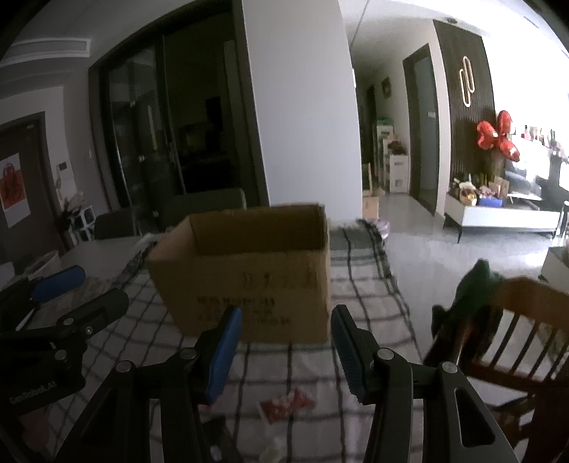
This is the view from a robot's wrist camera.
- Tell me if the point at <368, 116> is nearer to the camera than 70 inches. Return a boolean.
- False
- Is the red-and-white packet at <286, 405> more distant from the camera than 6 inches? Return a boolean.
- True
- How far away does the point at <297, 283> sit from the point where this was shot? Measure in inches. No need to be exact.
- 9 inches.
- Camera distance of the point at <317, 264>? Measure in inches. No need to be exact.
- 9 inches.
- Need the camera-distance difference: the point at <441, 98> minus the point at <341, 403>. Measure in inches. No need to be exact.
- 58 inches.
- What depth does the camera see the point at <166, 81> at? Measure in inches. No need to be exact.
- 51 inches.
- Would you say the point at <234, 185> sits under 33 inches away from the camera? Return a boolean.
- False
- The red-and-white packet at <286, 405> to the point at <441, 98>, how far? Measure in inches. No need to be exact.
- 106 inches.
